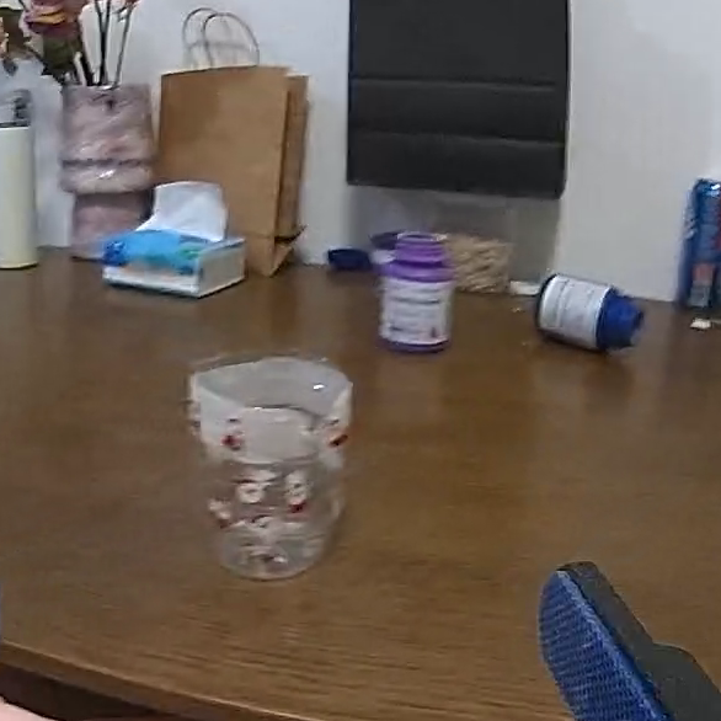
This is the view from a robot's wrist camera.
**Question:** i need to know: does the cup go farther from the camera or closer to the camera when it's moved to the tissue box at pixel (x=207, y=267)?
**Answer:** farther

**Question:** If the tissue box at pixel (x=207, y=267) were slid to the cup, which way would it move in the image, down or up?
**Answer:** down

**Question:** To sit in the horizontal centre of the image, should the tissue box at pixel (x=207, y=267) move right or left?
**Answer:** right

**Question:** Is the cup more than 100 mm wide?
**Answer:** No.

